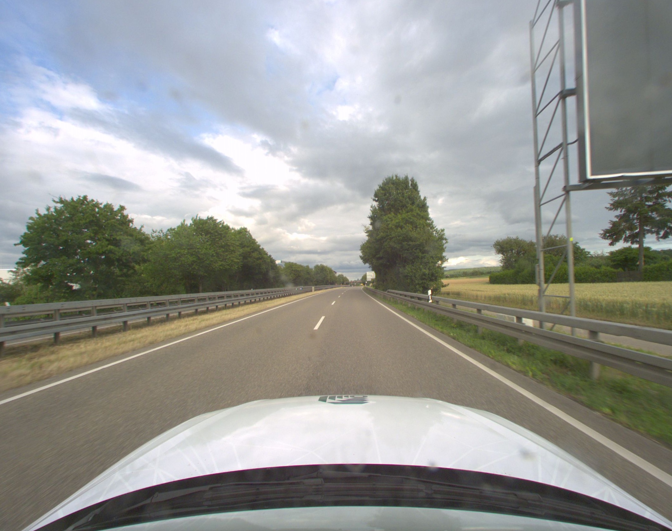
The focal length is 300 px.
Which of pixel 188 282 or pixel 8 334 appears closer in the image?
pixel 8 334

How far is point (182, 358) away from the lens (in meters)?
6.20

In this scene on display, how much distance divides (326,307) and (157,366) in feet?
44.9

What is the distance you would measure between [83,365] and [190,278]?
4218cm

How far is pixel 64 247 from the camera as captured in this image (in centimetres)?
2451

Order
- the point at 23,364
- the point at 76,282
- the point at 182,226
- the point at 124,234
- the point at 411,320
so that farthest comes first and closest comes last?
the point at 182,226 > the point at 124,234 > the point at 76,282 > the point at 411,320 > the point at 23,364

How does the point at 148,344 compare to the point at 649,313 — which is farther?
the point at 649,313

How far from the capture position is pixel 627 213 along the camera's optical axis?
36.7m

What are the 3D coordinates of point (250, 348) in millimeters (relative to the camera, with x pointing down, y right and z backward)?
(1955, -2005, -6997)

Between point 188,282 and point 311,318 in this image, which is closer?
point 311,318

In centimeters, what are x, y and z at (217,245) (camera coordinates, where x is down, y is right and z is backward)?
(-271, -1689, -4315)

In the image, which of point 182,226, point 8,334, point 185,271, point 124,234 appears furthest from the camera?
point 182,226

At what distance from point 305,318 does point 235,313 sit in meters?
4.35

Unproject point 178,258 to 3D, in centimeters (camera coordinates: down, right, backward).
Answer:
(-69, -1891, -3633)

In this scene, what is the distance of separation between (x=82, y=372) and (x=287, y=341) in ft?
13.6

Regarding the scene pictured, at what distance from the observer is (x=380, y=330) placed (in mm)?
9390

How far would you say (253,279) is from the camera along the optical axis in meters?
63.9

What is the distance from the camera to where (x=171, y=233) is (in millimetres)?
35619

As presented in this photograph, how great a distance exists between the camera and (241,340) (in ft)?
26.3

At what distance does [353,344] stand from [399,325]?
3674 mm

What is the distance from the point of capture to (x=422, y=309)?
14.9 m

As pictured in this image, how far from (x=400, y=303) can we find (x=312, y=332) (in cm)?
1241

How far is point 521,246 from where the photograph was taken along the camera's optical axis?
221 feet
